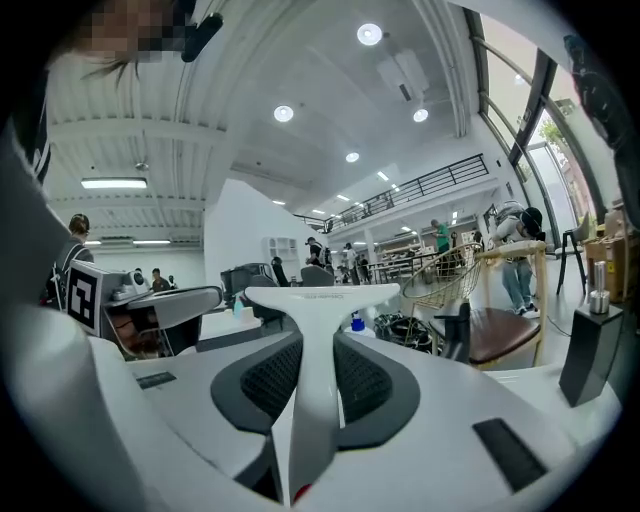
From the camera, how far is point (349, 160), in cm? 507.0 cm
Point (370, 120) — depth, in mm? 4003 mm
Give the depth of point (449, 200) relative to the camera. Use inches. 154.7 in
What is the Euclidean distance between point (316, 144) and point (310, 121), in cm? 106.6 cm
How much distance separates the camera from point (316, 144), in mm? 5031 mm
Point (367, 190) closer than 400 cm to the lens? no
